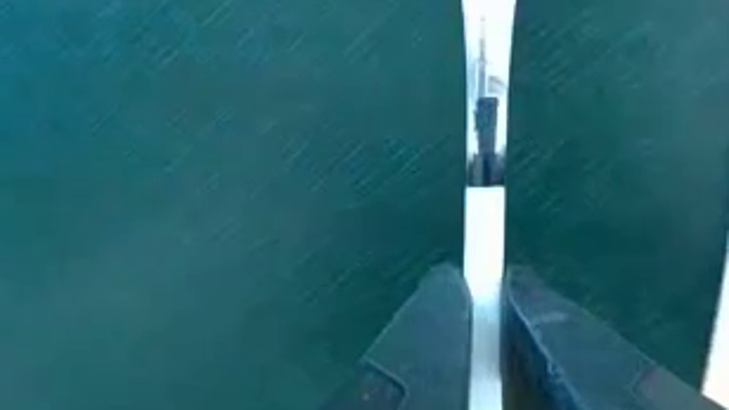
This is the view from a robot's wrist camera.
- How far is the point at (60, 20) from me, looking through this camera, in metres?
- approximately 0.157 m
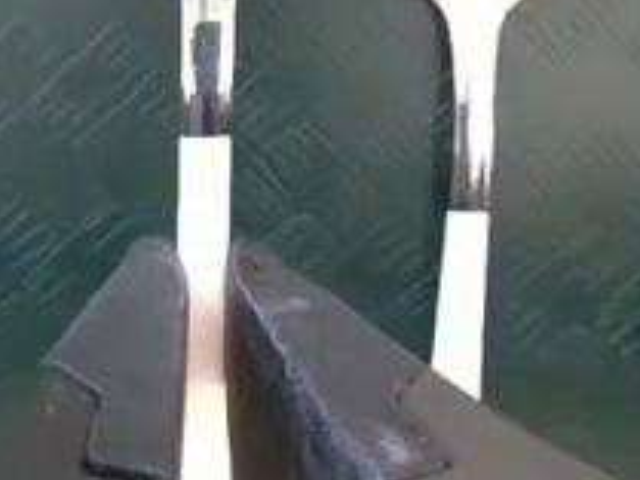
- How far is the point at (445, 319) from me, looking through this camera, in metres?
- approximately 0.130 m
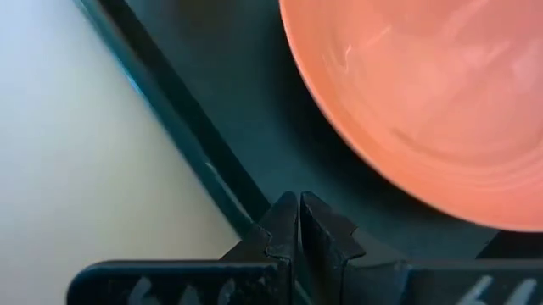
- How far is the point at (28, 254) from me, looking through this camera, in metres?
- approximately 0.145 m
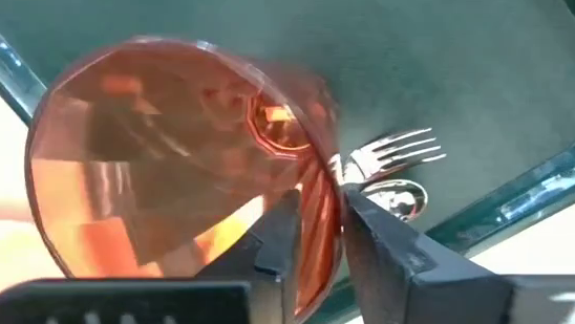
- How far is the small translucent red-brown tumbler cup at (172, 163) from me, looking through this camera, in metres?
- approximately 0.151 m
